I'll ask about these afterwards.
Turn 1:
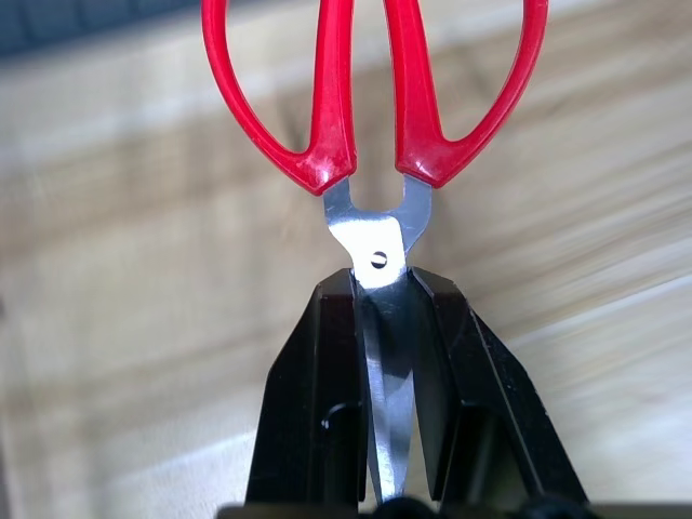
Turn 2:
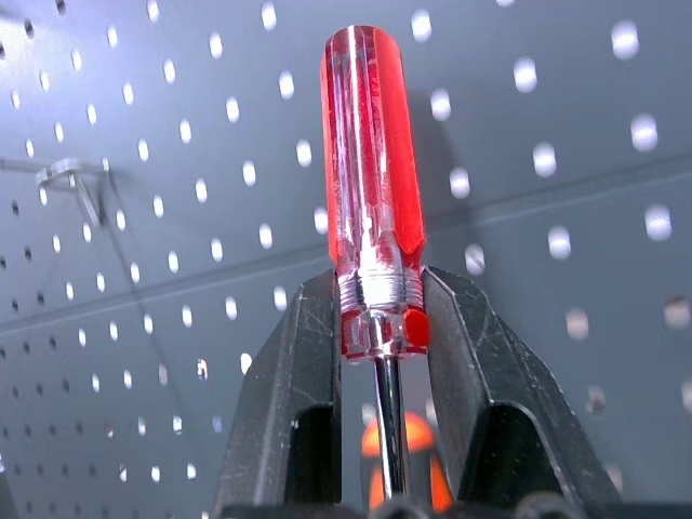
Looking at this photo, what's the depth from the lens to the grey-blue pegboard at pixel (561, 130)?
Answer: 12.3 cm
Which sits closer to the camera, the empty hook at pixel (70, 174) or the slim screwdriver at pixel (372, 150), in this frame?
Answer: The slim screwdriver
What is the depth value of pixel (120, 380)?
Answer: 20.7 cm
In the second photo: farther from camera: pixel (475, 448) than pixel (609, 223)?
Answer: No
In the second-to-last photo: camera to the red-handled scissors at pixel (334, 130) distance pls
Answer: 9.8 cm
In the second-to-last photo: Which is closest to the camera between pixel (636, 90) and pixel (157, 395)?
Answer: Pixel (157, 395)
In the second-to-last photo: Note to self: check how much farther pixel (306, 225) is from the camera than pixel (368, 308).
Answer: 6.3 cm
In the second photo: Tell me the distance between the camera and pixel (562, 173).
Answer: 12.4 cm
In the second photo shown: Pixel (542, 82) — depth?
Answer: 12.2 cm
